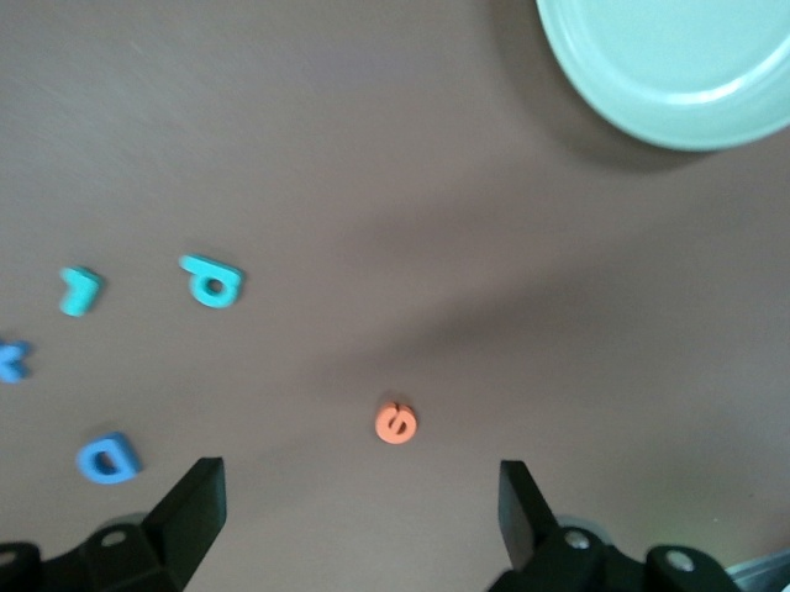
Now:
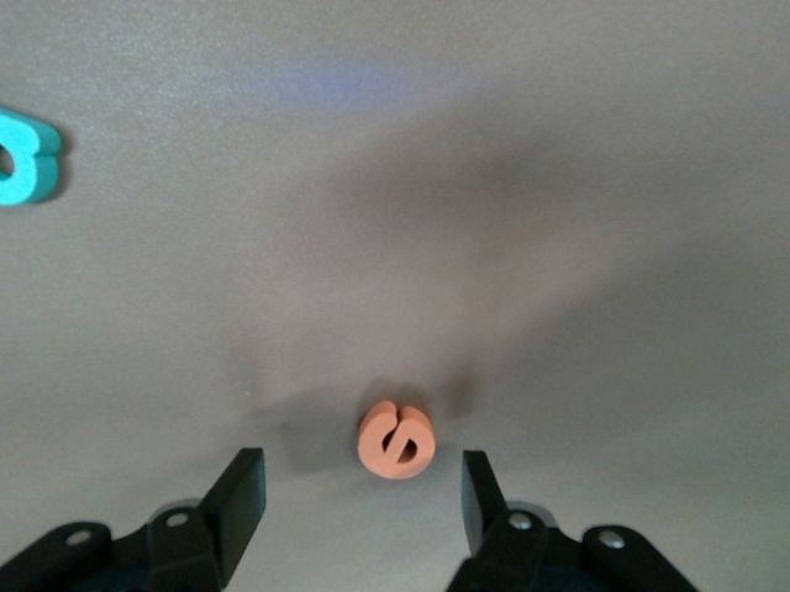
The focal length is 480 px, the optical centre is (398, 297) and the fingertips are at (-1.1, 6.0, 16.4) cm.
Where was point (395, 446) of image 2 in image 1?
[395, 425]
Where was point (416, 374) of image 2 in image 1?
[408, 385]
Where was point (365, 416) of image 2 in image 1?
[380, 409]
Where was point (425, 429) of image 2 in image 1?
[411, 416]
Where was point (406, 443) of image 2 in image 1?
[401, 423]
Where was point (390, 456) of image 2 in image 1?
[392, 431]
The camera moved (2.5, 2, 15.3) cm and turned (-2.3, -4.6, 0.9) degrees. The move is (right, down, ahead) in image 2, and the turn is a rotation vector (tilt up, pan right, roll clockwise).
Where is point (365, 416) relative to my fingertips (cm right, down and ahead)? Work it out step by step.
Same point in image 1: (380, 409)
Lens distortion: small
With the camera's turn undone = (380, 409) rotated by (2.3, 4.6, -0.9) degrees = (420, 389)
Parallax in x = 420 - 365 = 55 px
Pixels from centre = 420 - 398 = 22 px
Depth = (focal length × move right - pixels from centre × move ahead) / parallax = (480 × 2.5 - 22 × 15.3) / 55 = (1200 - 336.6) / 55 = 863.4 / 55 = 15.7 cm
Right of the camera = (x - centre x) × depth / focal length = (365 - 398) × 15.7 / 480 = -1.1 cm
Down from the camera = (y - centre y) × depth / focal length = (416 - 297) × 15.7 / 480 = 3.9 cm
From the fingertips = (right, down, depth) - fingertips = (-1.1, 3.9, 15.7) - (-1.1, 6.0, 16.4) = (0.0, -2.1, -0.7) cm
Between the fingers? no
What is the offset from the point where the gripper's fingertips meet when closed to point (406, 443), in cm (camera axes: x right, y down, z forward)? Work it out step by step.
Same point in image 1: (401, 423)
Lens distortion: small
With the camera's turn undone = (401, 423) rotated by (2.3, 4.6, -0.9) degrees = (441, 403)
Parallax in y = 403 - 443 = -40 px
Pixels from centre = 403 - 297 = 106 px
Depth = (focal length × move down - pixels from centre × move ahead) / parallax = (480 × 2 - 106 × 15.3) / (-40) = (960 - 1621.8) / (-40) = -661.8 / (-40) = 16.5 cm
Right of the camera = (x - centre x) × depth / focal length = (406 - 398) × 16.5 / 480 = 0.3 cm
Down from the camera = (y - centre y) × depth / focal length = (443 - 297) × 16.5 / 480 = 5.0 cm
From the fingertips = (right, down, depth) - fingertips = (0.3, 5.0, 16.5) - (-1.1, 6.0, 16.4) = (1.4, -1.0, 0.1) cm
Between the fingers? yes
